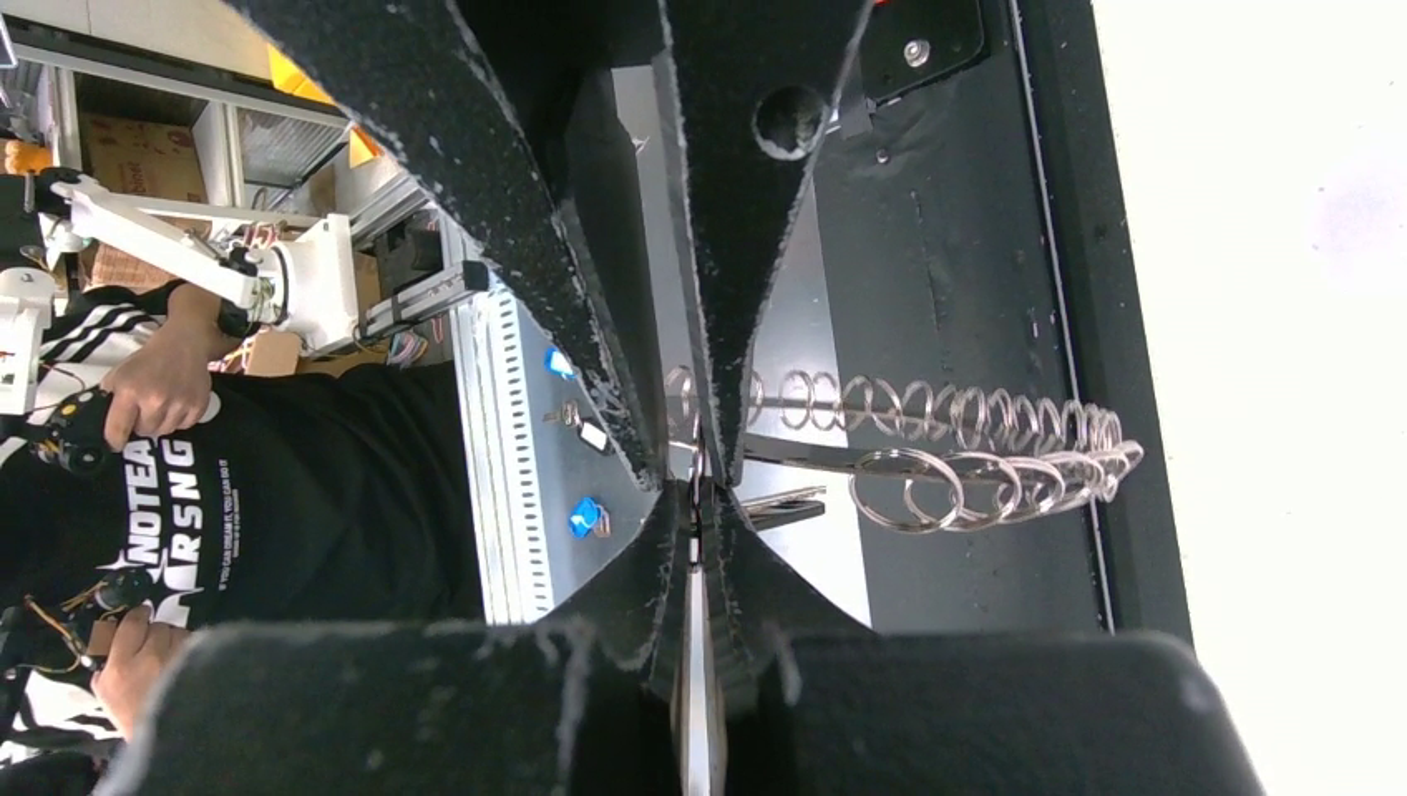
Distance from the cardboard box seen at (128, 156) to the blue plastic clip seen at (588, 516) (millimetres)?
2405mm
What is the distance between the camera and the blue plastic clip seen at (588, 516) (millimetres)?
608mm
